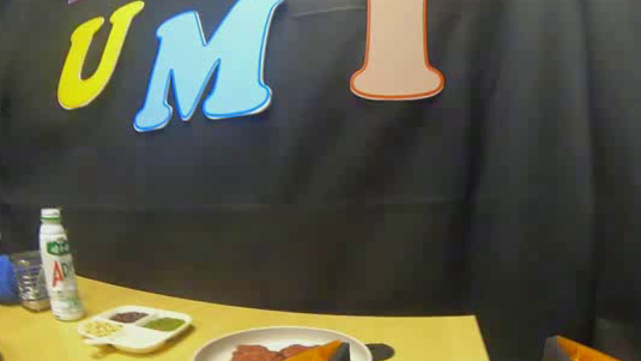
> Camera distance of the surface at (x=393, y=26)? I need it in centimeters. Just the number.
75.4
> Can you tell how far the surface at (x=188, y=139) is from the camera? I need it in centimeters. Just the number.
89.4
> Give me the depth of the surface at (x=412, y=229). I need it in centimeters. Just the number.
72.8
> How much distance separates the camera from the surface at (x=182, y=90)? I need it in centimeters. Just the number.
92.0
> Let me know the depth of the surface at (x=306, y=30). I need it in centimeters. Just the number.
81.6
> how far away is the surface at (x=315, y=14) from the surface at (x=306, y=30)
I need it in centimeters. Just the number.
4.7
